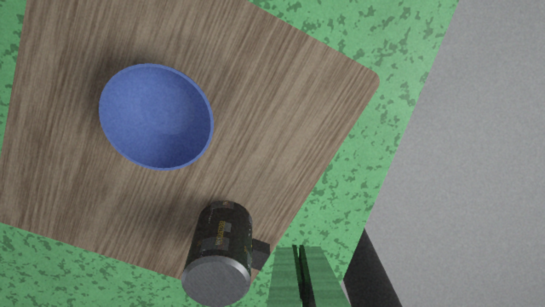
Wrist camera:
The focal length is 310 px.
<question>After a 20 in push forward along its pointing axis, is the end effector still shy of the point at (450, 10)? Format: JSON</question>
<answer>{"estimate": false}</answer>
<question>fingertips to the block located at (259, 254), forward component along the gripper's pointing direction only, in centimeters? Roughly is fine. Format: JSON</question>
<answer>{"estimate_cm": 26}</answer>
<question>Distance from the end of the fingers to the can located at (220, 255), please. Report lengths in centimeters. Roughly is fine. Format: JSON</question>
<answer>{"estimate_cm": 24}</answer>
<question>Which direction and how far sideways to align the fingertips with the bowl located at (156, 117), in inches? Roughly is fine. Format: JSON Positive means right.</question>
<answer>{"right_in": -5}</answer>
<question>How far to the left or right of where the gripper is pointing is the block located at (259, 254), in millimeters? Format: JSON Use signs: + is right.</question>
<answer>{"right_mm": -19}</answer>
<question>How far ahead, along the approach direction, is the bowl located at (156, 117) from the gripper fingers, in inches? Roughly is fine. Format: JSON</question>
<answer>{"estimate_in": 11}</answer>
